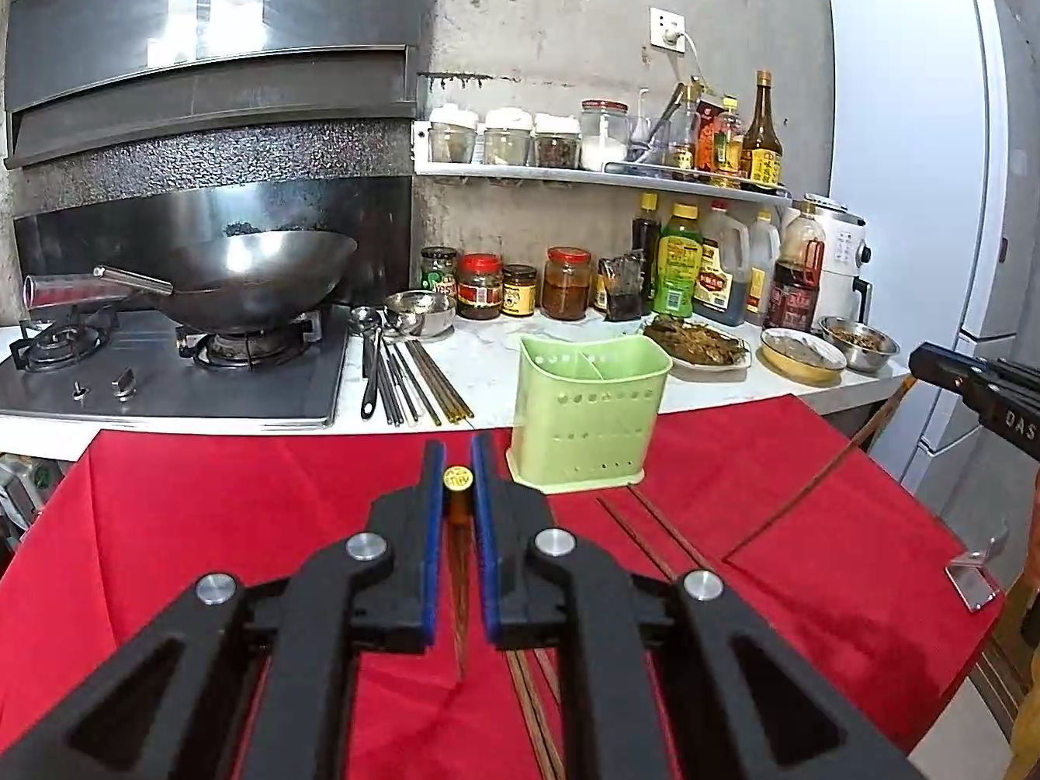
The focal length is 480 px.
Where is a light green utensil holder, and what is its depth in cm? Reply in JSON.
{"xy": [584, 411], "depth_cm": 41.5}
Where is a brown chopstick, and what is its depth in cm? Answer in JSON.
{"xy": [458, 491], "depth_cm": 10.6}
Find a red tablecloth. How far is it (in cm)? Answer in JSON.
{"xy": [221, 514], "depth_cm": 39.1}
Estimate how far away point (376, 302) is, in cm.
93.3
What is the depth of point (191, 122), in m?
0.71
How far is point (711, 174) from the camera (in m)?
0.78
